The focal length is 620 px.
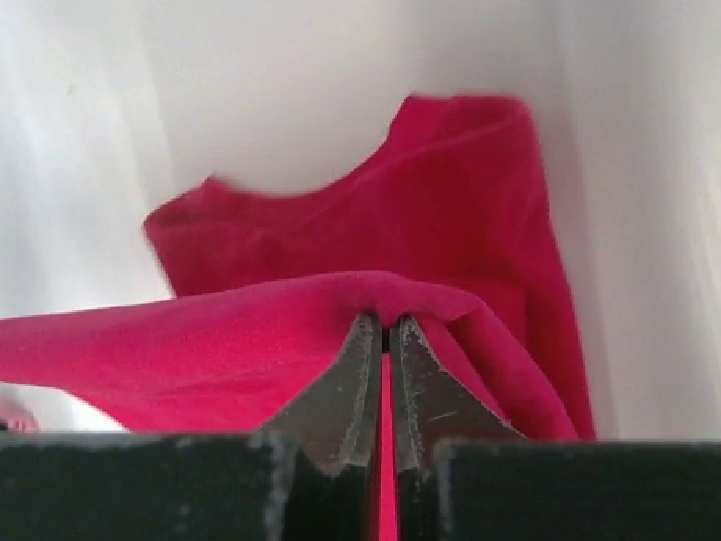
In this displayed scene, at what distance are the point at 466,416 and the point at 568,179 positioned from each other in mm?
183

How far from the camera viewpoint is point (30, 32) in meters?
0.434

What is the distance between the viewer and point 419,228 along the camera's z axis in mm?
262

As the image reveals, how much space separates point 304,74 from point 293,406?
245 millimetres

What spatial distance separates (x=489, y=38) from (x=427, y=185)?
66 millimetres

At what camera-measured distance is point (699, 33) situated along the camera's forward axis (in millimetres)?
207

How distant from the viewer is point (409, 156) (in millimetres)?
260

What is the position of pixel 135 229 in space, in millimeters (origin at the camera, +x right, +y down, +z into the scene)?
(-148, -27, 413)

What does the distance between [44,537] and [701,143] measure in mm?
237

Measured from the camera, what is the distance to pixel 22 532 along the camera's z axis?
33 millimetres

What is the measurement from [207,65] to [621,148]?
226mm

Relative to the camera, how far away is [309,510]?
0.043 m

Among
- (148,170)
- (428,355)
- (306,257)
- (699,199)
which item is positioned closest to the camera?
(428,355)

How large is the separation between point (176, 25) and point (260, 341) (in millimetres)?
244

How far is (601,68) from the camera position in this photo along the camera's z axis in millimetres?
227

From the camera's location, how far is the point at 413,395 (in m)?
0.093

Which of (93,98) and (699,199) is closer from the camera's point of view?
(699,199)

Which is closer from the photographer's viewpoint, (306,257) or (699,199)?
(699,199)

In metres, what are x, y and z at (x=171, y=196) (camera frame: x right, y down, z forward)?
(-0.116, -0.046, 0.383)

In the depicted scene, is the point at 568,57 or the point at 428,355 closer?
the point at 428,355

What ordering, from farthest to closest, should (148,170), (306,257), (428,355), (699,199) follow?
(148,170) → (306,257) → (699,199) → (428,355)

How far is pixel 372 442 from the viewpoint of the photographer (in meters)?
0.078

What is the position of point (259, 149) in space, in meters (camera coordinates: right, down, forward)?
(-0.054, -0.065, 0.331)
